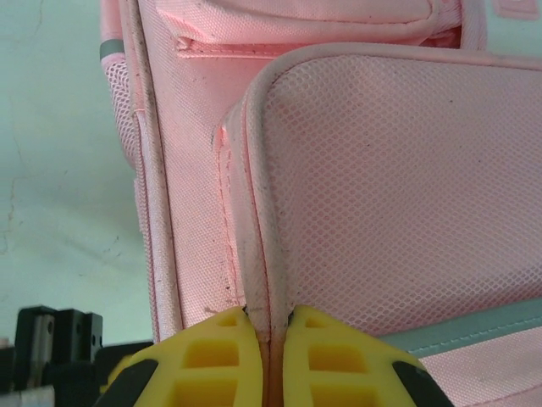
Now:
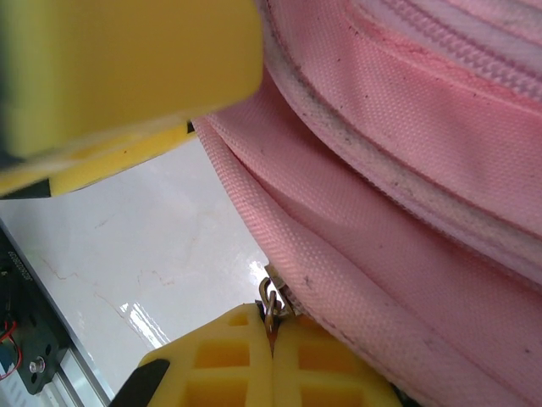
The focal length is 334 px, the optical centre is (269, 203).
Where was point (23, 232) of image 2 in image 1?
out of view
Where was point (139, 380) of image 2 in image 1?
on the gripper
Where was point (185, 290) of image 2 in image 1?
hidden
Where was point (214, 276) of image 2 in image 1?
hidden
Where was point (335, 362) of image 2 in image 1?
on the gripper
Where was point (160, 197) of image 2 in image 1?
[120, 316]
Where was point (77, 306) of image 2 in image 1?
out of view
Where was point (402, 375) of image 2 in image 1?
on the gripper
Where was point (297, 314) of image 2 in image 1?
on the gripper
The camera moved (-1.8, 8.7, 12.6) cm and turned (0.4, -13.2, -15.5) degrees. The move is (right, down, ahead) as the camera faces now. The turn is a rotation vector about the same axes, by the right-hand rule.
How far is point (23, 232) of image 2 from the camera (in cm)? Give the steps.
Same point in image 1: out of view, so can't triangulate
Depth by eye ≈ 33.4 cm
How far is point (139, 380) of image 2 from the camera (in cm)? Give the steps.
Same point in image 1: it moves with the camera, so can't triangulate
Depth by eye ≈ 5.7 cm
